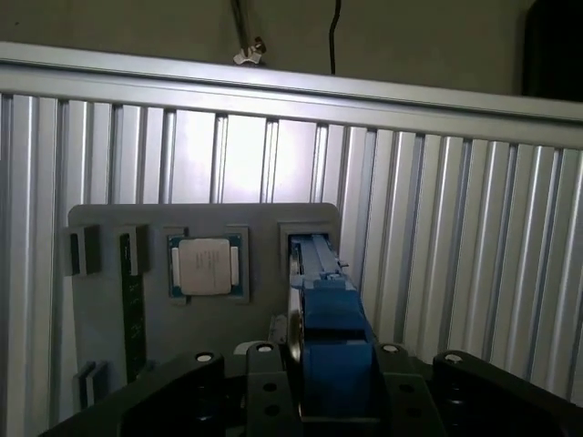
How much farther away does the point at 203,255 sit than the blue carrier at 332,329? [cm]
14.3 cm
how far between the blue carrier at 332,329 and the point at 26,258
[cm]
27.0 cm
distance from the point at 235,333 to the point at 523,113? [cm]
29.3 cm
